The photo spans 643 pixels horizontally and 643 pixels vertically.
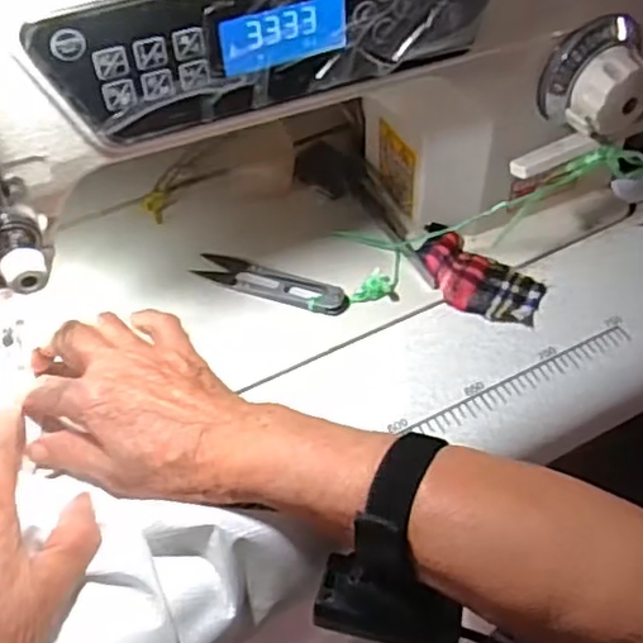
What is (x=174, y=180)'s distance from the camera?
52.6cm

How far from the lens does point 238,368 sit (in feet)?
1.411

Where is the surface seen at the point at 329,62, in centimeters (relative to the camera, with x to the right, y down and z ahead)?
(0.5, -11.4, 34.6)

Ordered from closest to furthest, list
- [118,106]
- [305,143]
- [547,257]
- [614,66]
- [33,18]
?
[33,18], [118,106], [614,66], [547,257], [305,143]

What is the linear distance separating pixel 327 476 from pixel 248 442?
0.043 metres

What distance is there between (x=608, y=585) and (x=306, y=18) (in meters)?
0.260

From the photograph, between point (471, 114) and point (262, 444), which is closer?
point (262, 444)

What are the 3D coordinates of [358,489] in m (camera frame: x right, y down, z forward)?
(0.017, 0.073, 0.324)

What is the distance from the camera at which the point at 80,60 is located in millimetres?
298

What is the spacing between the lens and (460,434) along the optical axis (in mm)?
403

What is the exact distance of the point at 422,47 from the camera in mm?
359

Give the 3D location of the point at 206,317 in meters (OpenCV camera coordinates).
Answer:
(-0.066, -0.002, 0.453)

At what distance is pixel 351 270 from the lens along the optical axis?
474mm

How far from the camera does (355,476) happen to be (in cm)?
32.6

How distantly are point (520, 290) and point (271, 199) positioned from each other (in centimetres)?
17.3

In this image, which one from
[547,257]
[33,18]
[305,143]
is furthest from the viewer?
[305,143]

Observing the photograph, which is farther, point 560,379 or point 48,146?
point 560,379

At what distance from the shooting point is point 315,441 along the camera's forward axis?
0.342 m

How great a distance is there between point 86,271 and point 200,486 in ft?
0.626

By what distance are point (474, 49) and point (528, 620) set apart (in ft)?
0.876

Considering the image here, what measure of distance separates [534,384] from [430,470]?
0.399ft

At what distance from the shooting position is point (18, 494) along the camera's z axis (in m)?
0.381

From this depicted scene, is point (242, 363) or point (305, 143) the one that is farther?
point (305, 143)
